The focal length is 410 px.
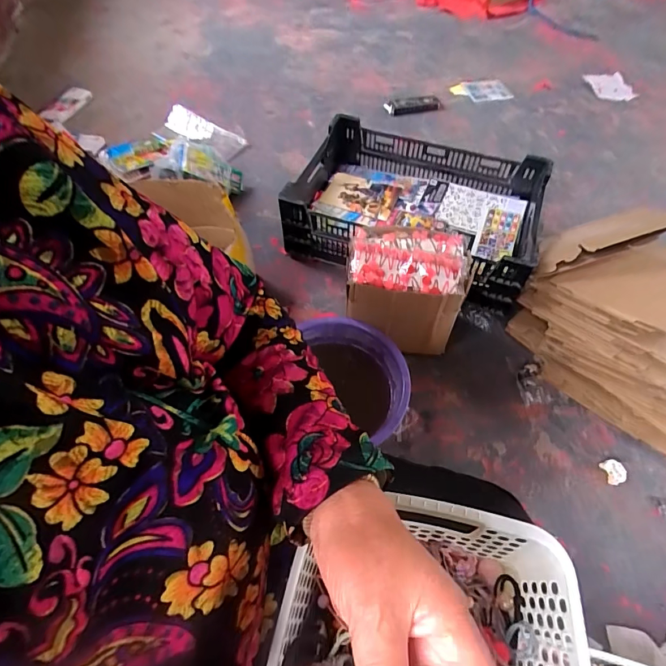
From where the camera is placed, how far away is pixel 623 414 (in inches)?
32.75

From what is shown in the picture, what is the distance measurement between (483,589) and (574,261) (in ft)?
2.418

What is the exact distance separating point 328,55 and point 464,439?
5.843ft

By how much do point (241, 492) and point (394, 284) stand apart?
59.6 centimetres

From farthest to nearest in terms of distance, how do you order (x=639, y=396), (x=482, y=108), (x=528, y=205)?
1. (x=482, y=108)
2. (x=528, y=205)
3. (x=639, y=396)

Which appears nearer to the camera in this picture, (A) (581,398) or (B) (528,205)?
(A) (581,398)

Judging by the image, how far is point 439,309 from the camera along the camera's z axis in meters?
0.797

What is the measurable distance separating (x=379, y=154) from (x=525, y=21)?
1322 mm

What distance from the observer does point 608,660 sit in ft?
1.906

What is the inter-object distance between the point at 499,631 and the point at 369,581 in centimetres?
21.2

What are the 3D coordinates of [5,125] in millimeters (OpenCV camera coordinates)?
(-119, -76, 152)

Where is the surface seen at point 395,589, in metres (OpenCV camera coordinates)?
(0.029, 0.120, 0.187)

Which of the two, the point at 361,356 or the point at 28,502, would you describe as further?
the point at 361,356

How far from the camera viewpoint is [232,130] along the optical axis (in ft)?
4.736

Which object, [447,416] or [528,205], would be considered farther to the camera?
[528,205]

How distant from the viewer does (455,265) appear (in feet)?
2.572

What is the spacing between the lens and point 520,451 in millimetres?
805

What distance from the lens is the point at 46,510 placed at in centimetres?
16.0

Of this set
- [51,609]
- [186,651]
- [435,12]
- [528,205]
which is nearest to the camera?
[51,609]

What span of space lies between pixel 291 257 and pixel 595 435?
0.846 m

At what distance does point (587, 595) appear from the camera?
698 millimetres

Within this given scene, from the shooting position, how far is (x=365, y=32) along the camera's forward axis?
6.230 feet

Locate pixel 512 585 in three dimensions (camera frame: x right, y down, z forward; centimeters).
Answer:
(14.8, 20.9, 32.9)
